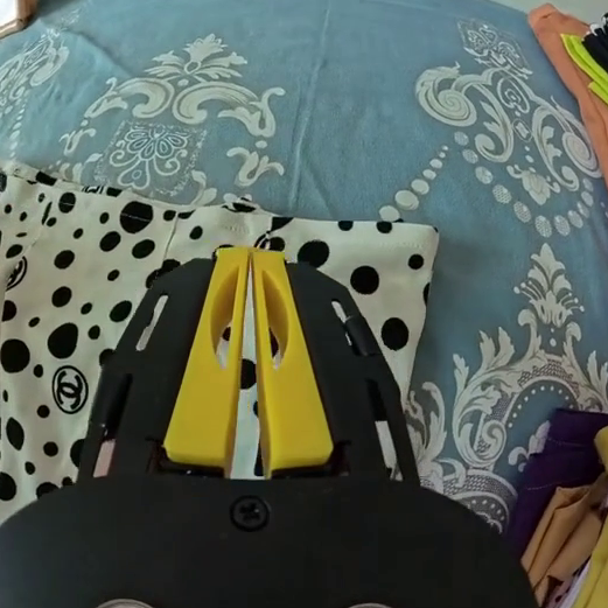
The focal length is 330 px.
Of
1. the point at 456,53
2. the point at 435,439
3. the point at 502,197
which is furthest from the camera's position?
the point at 456,53

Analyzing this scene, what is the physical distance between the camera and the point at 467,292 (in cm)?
20.9

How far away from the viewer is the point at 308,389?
7.6 cm

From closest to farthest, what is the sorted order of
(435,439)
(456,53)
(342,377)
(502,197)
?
(342,377) < (435,439) < (502,197) < (456,53)

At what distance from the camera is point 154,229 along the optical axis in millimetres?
216

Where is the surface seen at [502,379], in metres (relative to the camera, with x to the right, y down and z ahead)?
(0.129, 0.051, 0.193)

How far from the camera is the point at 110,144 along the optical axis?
24.8 cm

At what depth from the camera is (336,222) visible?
0.211 meters

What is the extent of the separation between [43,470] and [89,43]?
1.701 feet

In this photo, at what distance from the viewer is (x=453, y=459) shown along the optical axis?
0.182 metres

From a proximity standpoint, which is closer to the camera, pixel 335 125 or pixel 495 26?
pixel 335 125

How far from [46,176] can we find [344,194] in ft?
0.925

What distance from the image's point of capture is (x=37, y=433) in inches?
6.75

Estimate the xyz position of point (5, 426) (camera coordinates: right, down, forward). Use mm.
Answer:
(-213, 101, 168)

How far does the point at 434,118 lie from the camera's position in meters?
0.251

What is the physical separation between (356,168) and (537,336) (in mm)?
180

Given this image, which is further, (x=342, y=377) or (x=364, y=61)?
(x=364, y=61)

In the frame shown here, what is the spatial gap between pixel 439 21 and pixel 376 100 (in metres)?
0.198

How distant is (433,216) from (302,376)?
7.50 inches

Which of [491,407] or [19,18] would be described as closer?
[491,407]

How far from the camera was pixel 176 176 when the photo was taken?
23.8 cm

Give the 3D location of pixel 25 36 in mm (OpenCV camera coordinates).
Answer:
(-519, -504, 329)

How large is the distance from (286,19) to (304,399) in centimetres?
41.1
